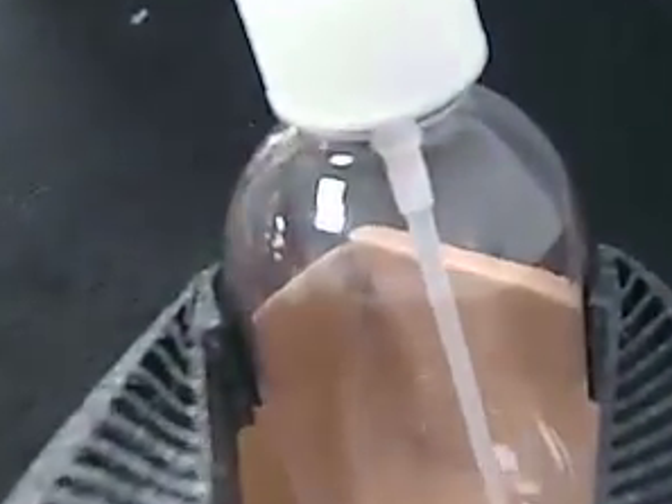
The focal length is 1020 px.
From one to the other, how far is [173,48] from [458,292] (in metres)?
0.238

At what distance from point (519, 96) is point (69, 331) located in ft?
0.428

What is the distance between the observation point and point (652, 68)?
0.917ft

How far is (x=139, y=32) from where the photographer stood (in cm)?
34.1

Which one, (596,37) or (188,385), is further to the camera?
(596,37)

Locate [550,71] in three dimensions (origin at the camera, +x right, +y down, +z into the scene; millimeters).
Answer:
(61, -52, 286)

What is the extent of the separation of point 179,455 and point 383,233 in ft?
0.097

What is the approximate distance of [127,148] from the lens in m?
0.289

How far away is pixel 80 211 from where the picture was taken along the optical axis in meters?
0.270

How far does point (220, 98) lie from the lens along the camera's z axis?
0.992ft

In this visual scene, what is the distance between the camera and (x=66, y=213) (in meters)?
0.270

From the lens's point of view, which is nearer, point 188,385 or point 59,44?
point 188,385

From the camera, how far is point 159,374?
0.371 feet

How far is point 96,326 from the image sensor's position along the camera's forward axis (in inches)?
9.30

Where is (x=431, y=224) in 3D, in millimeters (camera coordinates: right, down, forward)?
(10, -3, 109)

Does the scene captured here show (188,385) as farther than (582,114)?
No

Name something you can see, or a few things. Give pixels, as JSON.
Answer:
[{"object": "capped spray bottle", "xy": [397, 186]}]
